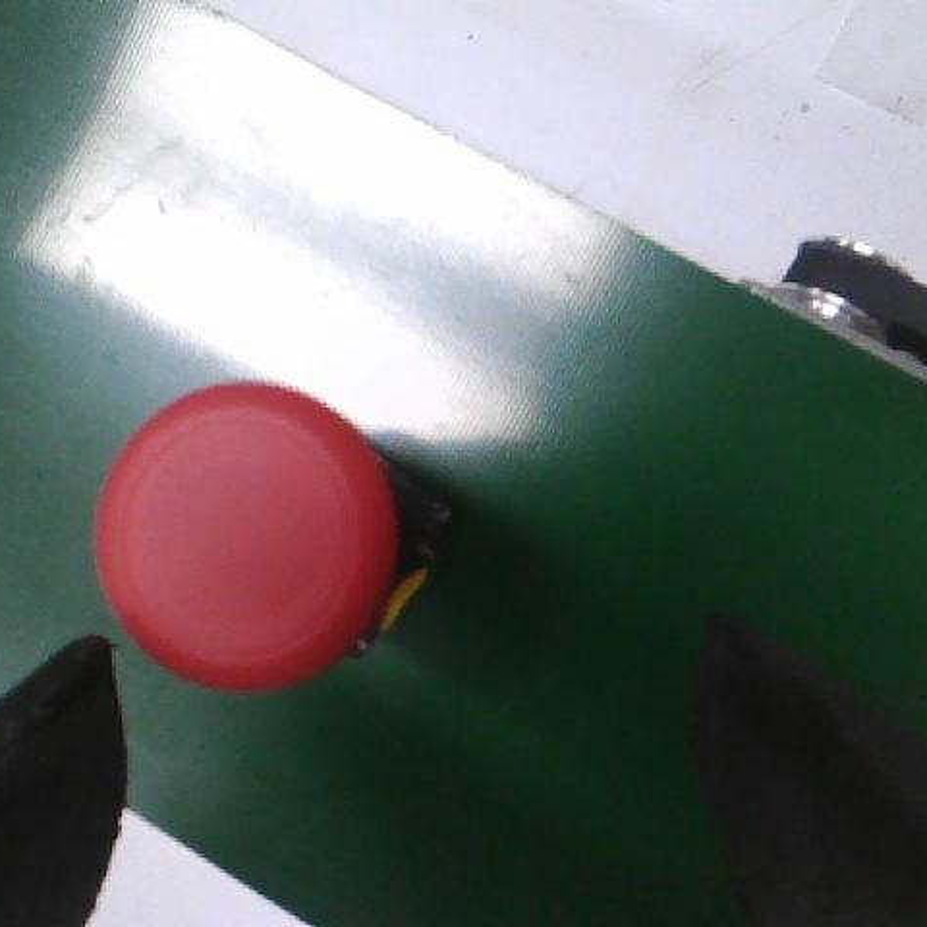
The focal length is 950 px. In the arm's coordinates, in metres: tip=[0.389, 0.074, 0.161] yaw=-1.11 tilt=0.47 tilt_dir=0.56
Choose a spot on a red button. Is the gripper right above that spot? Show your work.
Red button: pixel (248, 510)
Where the gripper would land: (440, 642)
Gap right in the image: about -0.020 m
Gap up in the image: about 0.023 m
Image right, in the arm's axes = (cos(yaw), sin(yaw)) = (cos(-1.11), sin(-1.11)) = (0.445, -0.896)
Image up, in the arm's axes = (-sin(yaw), cos(yaw)) = (0.896, 0.445)
Move = gap right * image right + gap up * image up = -0.020 * (0.445, -0.896) + 0.023 * (0.896, 0.445) = (0.012, 0.028) m
New position = tip + move = (0.389, 0.074) + (0.012, 0.028) = (0.401, 0.102) m
Length of the move = sqrt(0.012^2 + 0.028^2) = 0.030 m
Lined up (within 0.02 m)? 0.030 >= 0.02, so no
